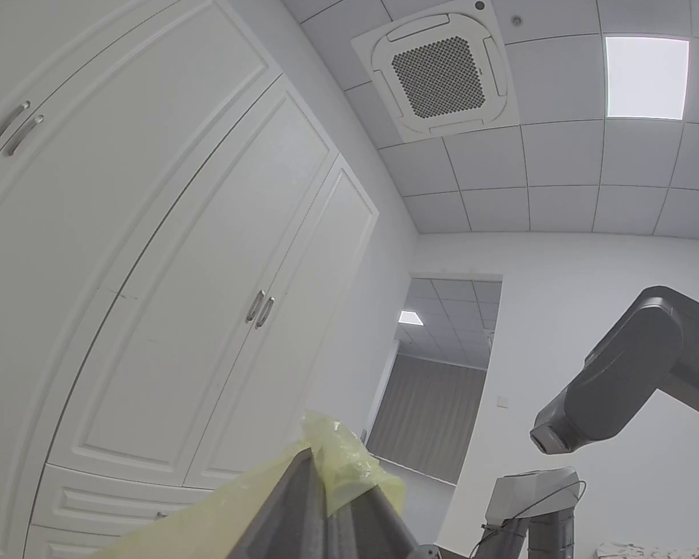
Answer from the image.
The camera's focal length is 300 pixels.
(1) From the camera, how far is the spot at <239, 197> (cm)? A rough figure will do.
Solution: The camera is separated from the spot at <239, 197> by 83 centimetres.
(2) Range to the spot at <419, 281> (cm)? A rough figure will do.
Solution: The z-distance from the camera to the spot at <419, 281> is 428 centimetres.
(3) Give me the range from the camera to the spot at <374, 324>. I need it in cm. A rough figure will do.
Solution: Along the camera's viewing axis, the spot at <374, 324> is 259 centimetres out.
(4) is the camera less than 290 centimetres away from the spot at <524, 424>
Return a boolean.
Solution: True
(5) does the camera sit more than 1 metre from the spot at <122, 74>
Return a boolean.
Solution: False
